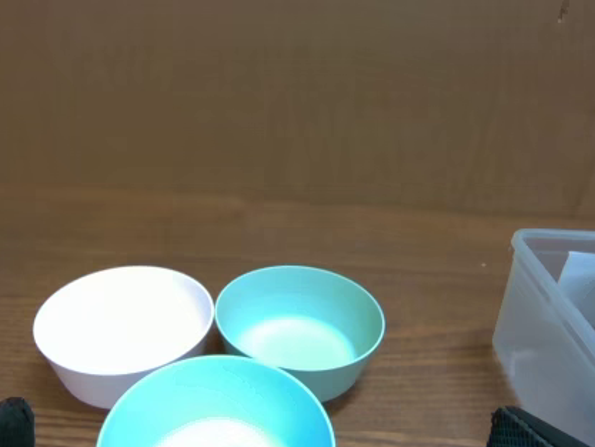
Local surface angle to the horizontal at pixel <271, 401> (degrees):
71 degrees
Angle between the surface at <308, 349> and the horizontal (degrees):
2 degrees
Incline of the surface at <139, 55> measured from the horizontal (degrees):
90 degrees
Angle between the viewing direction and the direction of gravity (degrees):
64 degrees
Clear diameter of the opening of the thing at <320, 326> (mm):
109 millimeters
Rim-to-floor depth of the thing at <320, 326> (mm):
45 millimeters
